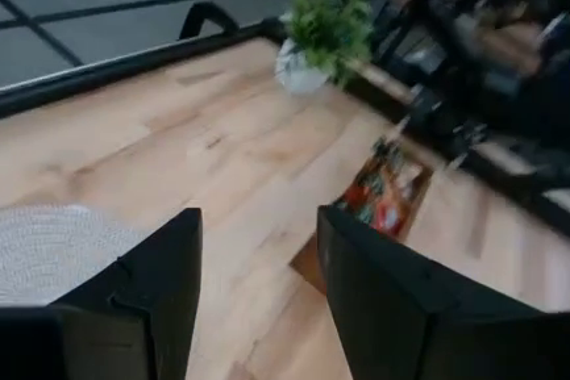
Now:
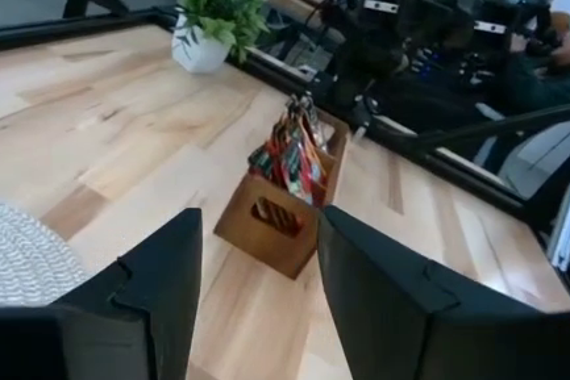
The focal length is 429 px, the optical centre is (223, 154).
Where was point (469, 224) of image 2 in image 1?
[556, 276]
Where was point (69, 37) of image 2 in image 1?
[184, 59]
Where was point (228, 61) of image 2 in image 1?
[329, 82]
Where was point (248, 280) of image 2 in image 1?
[314, 311]
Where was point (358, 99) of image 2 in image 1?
[456, 131]
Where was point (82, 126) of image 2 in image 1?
[190, 154]
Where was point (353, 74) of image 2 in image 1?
[455, 105]
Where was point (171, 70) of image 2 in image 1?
[273, 92]
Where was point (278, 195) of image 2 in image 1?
hidden
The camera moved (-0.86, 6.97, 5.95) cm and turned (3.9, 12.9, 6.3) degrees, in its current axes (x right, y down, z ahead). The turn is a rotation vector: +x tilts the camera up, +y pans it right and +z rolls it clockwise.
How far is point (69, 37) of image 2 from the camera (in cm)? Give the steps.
Match in image 1: (184, 59)
Lens distortion: small
Corrected for the turn = (184, 59) rotated by (-3.9, -12.9, -6.3) degrees = (75, 96)
Disparity in y = 96 - 37 = 59 px
Pixels from centre = 96 - 154 = -58 px
Depth = (focal length × move down - pixels from centre × move ahead) / disparity = (429 × 6.97 - (-58) × 5.95) / 59 = (2990.13 - (-345.1)) / 59 = 3335.23 / 59 = 56.5 cm
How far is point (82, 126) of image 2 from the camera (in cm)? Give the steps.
Match in image 1: (190, 154)
Lens distortion: small
Corrected for the turn = (190, 154) rotated by (-3.9, -12.9, -6.3) degrees = (91, 193)
Disparity in y = 193 - 126 = 67 px
Pixels from centre = 193 - 154 = 39 px
Depth = (focal length × move down - pixels from centre × move ahead) / disparity = (429 × 6.97 - 39 × 5.95) / 67 = (2990.13 - 232.05) / 67 = 2758.08 / 67 = 41.2 cm
